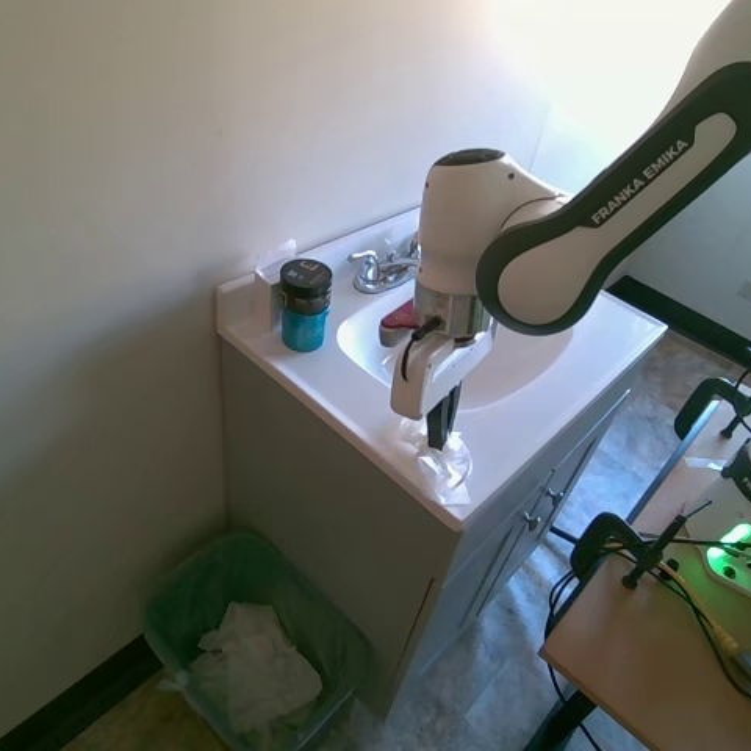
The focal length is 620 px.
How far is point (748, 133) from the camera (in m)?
0.435
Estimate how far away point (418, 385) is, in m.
0.620
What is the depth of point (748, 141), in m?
0.438
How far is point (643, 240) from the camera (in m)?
0.478
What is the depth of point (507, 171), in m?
0.572
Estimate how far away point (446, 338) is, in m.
0.645
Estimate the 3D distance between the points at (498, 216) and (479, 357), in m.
0.202
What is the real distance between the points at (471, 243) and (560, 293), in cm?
12.4
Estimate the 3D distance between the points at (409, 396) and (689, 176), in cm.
31.3
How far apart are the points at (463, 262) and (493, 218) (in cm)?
4.9
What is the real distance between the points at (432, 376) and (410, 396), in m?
0.031
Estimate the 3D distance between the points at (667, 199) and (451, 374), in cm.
28.7
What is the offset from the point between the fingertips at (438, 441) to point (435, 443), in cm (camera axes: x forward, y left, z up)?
-0.8, 0.5, -0.1
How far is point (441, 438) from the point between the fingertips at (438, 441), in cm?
2.1
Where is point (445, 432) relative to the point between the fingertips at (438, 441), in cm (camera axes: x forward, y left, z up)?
-2.6, -0.5, 1.4
